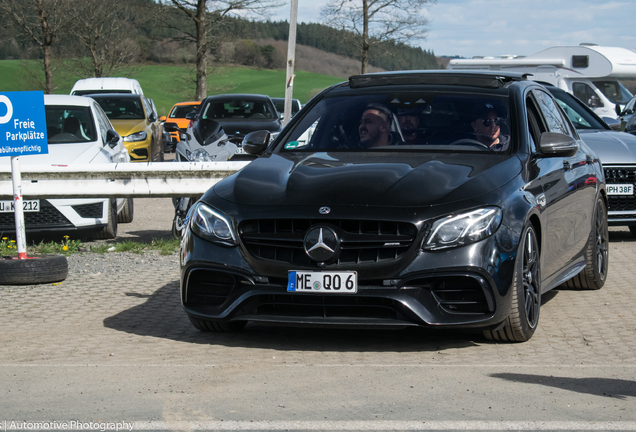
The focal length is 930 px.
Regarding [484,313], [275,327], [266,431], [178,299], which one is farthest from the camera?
[178,299]

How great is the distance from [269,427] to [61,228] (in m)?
6.79

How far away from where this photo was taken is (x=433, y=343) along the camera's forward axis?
5473 mm

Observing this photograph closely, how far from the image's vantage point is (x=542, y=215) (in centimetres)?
573

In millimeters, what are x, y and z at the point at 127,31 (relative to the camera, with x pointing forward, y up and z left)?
(59094, 11750, 12133)

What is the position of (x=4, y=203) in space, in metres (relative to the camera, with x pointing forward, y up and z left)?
(9.93, 0.13, 3.35)

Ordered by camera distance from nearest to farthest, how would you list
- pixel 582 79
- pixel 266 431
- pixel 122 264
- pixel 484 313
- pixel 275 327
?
pixel 266 431 → pixel 484 313 → pixel 275 327 → pixel 122 264 → pixel 582 79

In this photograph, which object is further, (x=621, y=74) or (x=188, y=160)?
(x=621, y=74)

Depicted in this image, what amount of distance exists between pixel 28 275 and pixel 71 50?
49.8m

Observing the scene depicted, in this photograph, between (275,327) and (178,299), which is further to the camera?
(178,299)

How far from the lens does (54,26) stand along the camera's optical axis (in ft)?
134

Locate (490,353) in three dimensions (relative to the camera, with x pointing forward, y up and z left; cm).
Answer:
(522, -77, -97)

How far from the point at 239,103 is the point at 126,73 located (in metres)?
42.8

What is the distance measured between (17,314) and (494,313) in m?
3.52

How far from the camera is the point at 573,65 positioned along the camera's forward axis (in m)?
25.9

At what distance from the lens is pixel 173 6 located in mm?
39250

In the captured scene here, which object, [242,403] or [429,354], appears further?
[429,354]

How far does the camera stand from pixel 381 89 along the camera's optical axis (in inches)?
257

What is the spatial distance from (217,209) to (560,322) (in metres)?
2.45

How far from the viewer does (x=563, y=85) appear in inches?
1009

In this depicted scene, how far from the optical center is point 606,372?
4.77 m

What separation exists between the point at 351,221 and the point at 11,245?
5.90 metres

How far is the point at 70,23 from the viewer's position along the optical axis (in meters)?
42.2
